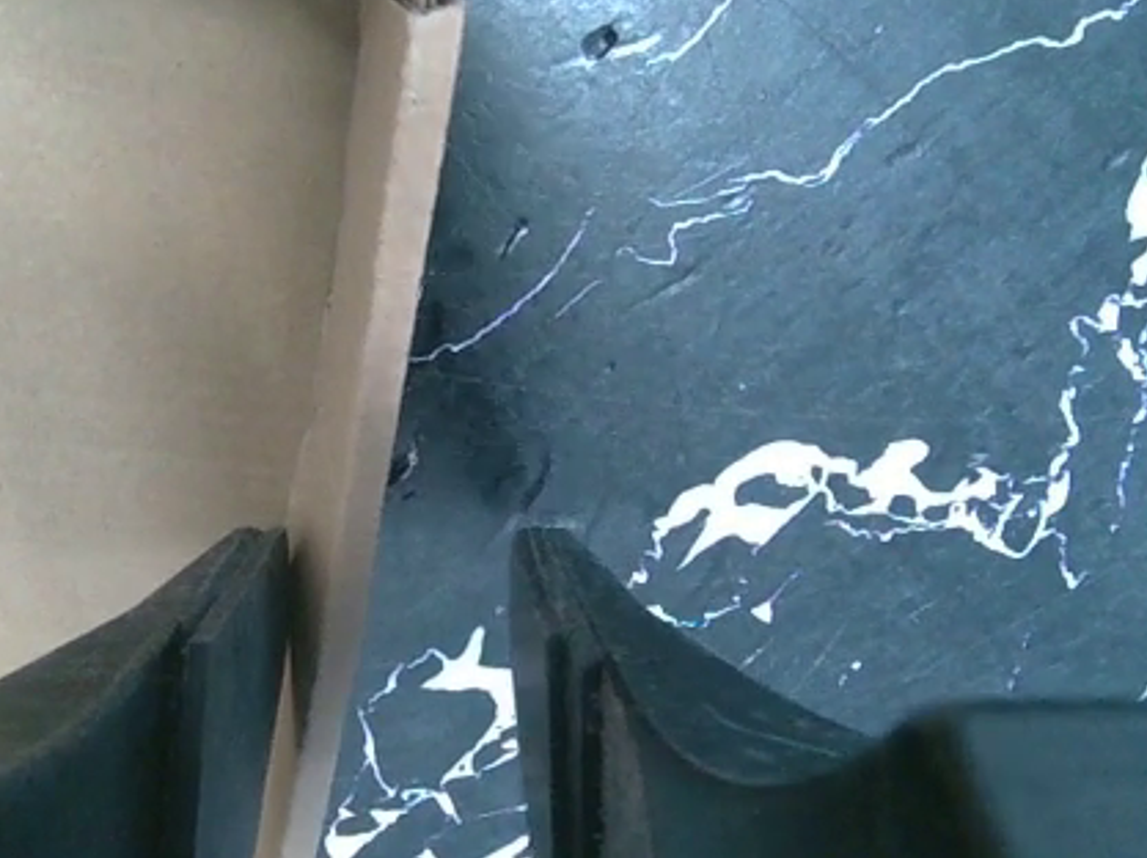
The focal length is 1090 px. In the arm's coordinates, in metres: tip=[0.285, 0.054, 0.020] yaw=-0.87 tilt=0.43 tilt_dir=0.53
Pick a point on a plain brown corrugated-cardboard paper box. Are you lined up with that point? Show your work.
Plain brown corrugated-cardboard paper box: at (1, 215)
Spot straight below the gripper: (390, 503)
Gap right in the image ~ -0.046 m
Gap up in the image ~ 0.045 m
Image right, in the arm's axes = (cos(yaw), sin(yaw)) = (cos(-0.87), sin(-0.87)) = (0.645, -0.764)
Image up, in the arm's axes = (-sin(yaw), cos(yaw)) = (0.764, 0.645)
Move = gap right * image right + gap up * image up = -0.046 * (0.645, -0.764) + 0.045 * (0.764, 0.645) = (0.005, 0.064) m
New position = tip + move = (0.285, 0.054) + (0.005, 0.064) = (0.290, 0.118) m
Distance to move = sqrt(0.005**2 + 0.064**2) = 0.064 m
Lined up (within 0.02 m)? 0.064 >= 0.02, so no
